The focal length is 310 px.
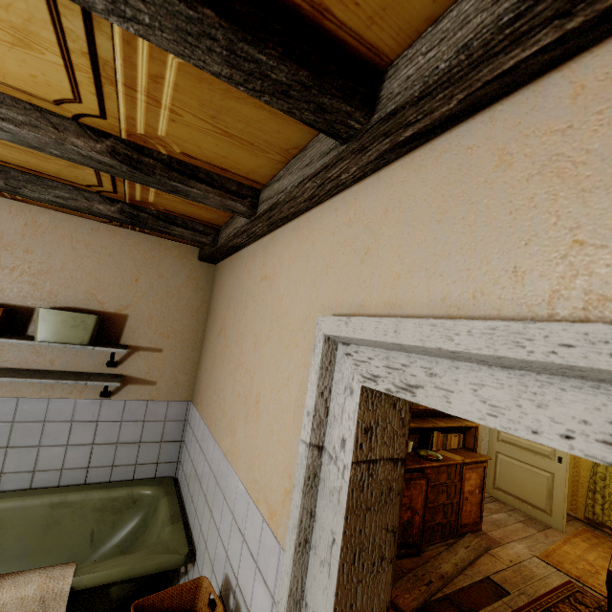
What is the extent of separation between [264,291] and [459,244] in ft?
3.89

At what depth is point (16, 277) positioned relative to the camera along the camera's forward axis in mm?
2312

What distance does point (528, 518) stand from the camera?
4609 mm

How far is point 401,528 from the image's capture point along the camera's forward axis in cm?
335

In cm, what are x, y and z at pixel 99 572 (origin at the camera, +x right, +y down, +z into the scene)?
(-114, 147, 169)

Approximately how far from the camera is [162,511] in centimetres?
235

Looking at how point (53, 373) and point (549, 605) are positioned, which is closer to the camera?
point (53, 373)

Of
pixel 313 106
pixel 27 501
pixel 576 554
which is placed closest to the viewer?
pixel 313 106

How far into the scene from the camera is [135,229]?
2652 mm

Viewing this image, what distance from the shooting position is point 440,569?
10.4 feet

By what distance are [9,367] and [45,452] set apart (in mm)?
714

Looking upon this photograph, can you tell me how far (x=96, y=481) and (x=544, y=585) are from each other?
457 centimetres

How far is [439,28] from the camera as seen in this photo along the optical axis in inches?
24.8

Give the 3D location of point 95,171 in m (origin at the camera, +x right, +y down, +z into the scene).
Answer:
(-1.11, -0.70, 1.61)

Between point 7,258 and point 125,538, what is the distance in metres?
2.36

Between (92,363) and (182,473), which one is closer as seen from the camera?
(92,363)

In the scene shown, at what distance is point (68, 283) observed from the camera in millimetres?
2465

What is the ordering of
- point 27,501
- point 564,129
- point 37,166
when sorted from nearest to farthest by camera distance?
point 564,129, point 37,166, point 27,501

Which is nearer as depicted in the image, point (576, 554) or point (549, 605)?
point (549, 605)

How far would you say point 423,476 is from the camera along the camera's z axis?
136 inches

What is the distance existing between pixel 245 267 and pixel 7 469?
2.34 meters

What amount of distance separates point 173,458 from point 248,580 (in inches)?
72.1

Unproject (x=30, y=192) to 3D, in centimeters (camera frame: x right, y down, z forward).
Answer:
(-159, -65, 176)
